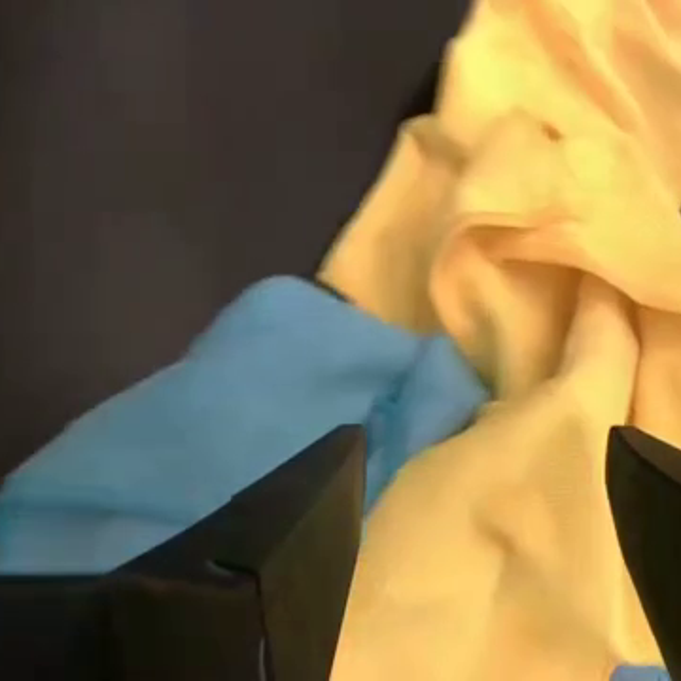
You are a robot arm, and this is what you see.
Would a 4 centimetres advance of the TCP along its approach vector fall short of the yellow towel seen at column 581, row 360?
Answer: Yes.
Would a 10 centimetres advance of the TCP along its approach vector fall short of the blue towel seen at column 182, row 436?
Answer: No.
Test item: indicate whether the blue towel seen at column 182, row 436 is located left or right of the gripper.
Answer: Left.
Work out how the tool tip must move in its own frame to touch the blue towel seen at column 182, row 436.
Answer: Left 0.078 metres, then down 0.026 metres, then forward 0.051 metres.
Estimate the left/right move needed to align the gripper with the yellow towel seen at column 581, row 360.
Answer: Right 0.035 metres.
